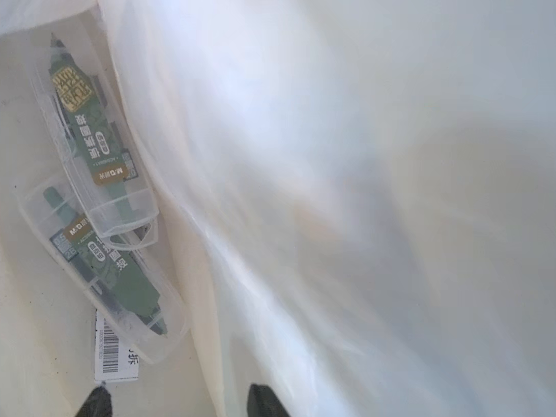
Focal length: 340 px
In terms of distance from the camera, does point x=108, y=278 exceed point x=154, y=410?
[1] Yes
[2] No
2
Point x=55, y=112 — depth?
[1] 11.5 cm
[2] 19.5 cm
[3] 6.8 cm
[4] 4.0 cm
2
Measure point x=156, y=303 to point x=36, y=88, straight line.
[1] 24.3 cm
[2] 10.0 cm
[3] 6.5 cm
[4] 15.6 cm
4
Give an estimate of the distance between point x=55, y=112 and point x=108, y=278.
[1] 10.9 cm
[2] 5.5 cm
1
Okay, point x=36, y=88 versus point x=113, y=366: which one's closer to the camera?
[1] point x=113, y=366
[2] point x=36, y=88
2
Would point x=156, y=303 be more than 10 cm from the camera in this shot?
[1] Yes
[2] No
1
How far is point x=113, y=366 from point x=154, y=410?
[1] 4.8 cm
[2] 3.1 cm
1
